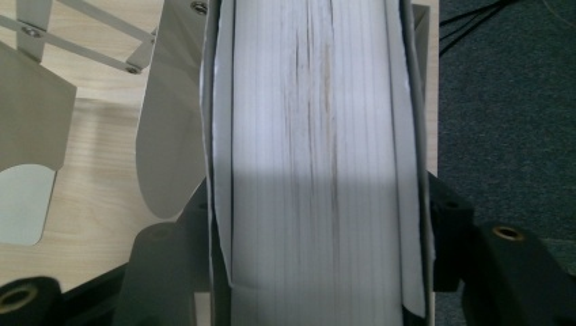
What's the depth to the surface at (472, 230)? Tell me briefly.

I'd estimate 7.4 cm.

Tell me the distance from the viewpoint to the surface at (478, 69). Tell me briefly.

It's roughly 98.7 cm from the lens.

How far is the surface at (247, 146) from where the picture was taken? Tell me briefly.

Approximately 6.9 cm.

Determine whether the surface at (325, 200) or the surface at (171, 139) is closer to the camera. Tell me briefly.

the surface at (325, 200)

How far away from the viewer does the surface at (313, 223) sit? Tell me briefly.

That's 6.7 cm.

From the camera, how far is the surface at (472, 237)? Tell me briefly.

Roughly 7.3 cm from the viewpoint.

